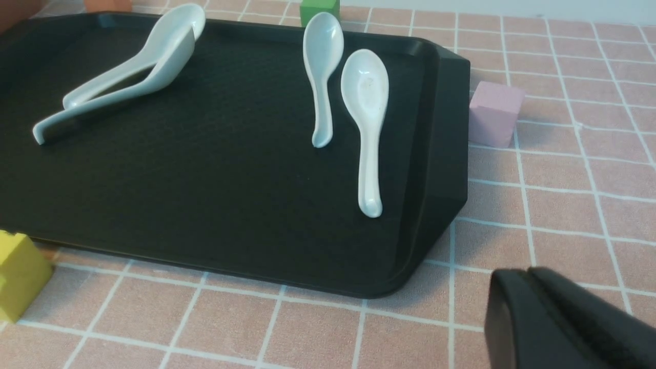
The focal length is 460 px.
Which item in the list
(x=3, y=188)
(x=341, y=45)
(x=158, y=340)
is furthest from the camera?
(x=341, y=45)

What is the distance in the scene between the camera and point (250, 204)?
32.0 centimetres

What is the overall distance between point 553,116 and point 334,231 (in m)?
0.218

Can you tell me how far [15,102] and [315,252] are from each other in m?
0.314

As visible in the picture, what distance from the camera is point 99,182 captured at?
0.337m

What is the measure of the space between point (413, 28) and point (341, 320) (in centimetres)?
35.1

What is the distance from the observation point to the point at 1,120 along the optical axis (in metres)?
0.390

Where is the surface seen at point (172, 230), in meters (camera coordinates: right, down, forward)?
(-0.108, 0.025, 0.305)

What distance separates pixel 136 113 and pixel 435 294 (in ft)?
0.947

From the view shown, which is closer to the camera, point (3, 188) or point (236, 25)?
point (3, 188)

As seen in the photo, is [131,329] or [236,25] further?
[236,25]

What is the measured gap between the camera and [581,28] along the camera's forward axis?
49.2 centimetres

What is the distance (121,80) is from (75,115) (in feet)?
0.185

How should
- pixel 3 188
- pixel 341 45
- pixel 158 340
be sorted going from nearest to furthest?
pixel 158 340
pixel 3 188
pixel 341 45

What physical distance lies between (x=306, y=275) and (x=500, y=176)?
166 mm

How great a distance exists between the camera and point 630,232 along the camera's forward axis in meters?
0.302

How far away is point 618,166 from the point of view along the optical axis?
13.58 inches

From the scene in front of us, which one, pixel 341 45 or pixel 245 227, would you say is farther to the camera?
pixel 341 45

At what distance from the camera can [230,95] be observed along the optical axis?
1.351ft

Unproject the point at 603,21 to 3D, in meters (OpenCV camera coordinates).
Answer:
(0.286, -0.185, 0.501)

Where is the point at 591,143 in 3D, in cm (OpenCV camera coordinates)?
(19.7, -3.9, 36.3)

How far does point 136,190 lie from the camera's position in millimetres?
331

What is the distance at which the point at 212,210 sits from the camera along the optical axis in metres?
0.317
